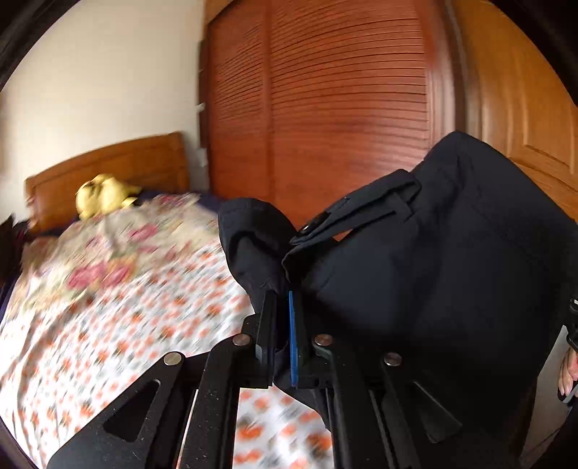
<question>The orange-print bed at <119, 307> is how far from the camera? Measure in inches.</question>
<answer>19.4in.</answer>
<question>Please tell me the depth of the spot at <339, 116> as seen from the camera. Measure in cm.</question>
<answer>55.8cm.</answer>
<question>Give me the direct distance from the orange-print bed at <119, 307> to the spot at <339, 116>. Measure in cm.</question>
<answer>83.9cm.</answer>
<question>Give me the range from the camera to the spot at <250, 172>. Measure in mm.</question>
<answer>1051mm.</answer>
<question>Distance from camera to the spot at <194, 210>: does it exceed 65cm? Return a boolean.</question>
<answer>True</answer>
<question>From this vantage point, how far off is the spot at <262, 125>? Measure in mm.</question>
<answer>852mm.</answer>
